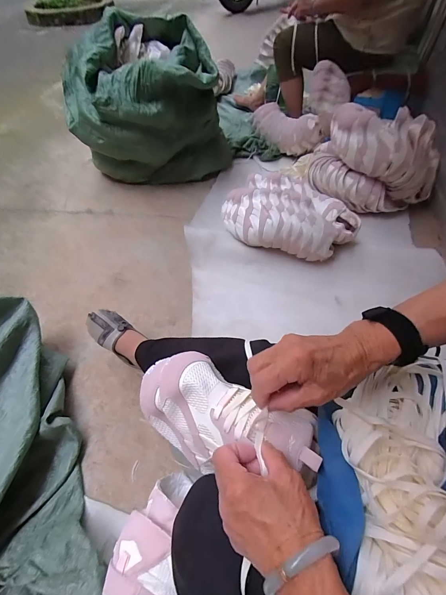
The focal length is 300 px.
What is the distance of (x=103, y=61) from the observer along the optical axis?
3.703ft

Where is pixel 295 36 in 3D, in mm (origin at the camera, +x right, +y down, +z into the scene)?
(343, -1246, 1461)

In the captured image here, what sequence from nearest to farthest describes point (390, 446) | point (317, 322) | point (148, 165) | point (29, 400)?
point (390, 446) → point (29, 400) → point (317, 322) → point (148, 165)

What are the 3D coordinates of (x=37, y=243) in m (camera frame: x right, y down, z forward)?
(-0.721, -0.206, 1.145)

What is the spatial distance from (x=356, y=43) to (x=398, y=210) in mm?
734

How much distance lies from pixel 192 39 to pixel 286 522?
1.60 meters

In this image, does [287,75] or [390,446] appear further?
[287,75]

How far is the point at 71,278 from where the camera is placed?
100.8cm

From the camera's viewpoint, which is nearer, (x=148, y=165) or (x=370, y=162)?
(x=370, y=162)

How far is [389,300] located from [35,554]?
3.250 feet

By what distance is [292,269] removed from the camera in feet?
3.18

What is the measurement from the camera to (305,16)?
1333mm

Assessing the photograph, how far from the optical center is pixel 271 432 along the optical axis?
0.33 meters

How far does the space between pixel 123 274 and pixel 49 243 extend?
386 millimetres

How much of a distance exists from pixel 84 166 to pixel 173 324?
1116 millimetres

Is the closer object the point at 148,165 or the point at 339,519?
the point at 339,519

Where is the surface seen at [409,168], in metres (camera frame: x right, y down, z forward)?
(0.639, -0.442, 1.047)

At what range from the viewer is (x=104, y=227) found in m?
1.18

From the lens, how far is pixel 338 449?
1.085 feet

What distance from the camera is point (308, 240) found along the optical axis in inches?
36.22

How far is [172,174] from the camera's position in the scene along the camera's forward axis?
1.41m

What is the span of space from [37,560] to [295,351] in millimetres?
575

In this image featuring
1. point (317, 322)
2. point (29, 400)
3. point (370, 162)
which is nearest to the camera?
point (29, 400)
